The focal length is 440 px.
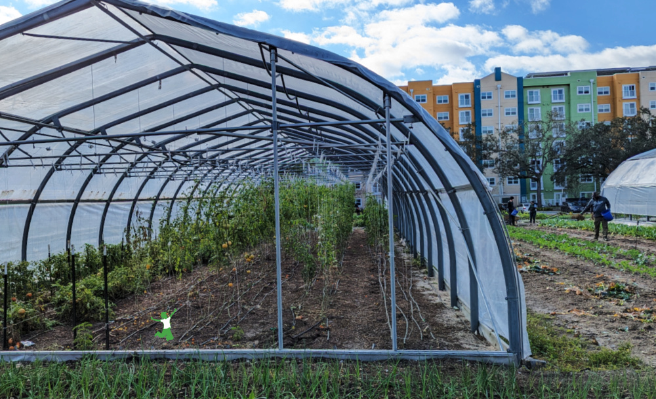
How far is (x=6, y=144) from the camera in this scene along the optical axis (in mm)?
5891

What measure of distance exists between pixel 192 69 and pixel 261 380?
488cm

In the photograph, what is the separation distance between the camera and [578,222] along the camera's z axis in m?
20.0

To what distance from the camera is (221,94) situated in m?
8.03

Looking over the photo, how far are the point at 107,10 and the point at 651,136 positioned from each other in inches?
1349

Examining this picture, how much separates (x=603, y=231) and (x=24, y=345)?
17.2 meters

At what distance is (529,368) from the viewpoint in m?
4.18

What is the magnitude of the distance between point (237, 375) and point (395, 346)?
4.99 ft

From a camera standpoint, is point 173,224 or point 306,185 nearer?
point 173,224

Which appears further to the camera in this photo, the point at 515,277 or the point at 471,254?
the point at 471,254

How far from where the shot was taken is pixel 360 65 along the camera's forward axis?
3949 millimetres

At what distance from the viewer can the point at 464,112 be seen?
4134 centimetres

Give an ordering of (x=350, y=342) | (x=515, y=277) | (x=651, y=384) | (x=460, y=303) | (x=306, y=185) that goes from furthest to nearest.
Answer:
1. (x=306, y=185)
2. (x=460, y=303)
3. (x=350, y=342)
4. (x=515, y=277)
5. (x=651, y=384)

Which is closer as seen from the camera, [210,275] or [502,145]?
[210,275]

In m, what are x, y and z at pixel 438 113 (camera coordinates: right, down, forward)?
(10.69, -8.31, 42.38)

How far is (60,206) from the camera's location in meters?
10.2

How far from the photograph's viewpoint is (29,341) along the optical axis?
18.2 feet

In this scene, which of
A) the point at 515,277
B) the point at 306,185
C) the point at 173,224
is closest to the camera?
the point at 515,277

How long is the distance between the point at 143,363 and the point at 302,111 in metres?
5.84

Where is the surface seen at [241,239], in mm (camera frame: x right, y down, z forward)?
(-1379, 640, 7000)

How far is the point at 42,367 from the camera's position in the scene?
13.4ft

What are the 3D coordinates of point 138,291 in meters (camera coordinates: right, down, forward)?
(-3.50, 1.71, 8.08)

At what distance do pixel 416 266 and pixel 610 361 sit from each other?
6.52 meters
